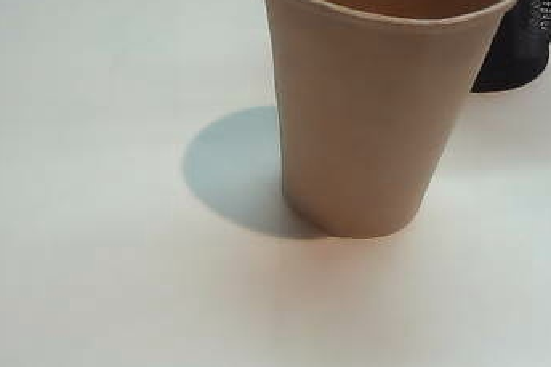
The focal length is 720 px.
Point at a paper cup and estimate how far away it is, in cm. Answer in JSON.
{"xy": [388, 64], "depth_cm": 19.7}
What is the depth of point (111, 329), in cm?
22.8
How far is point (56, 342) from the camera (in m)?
0.22
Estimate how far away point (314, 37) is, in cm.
20.2
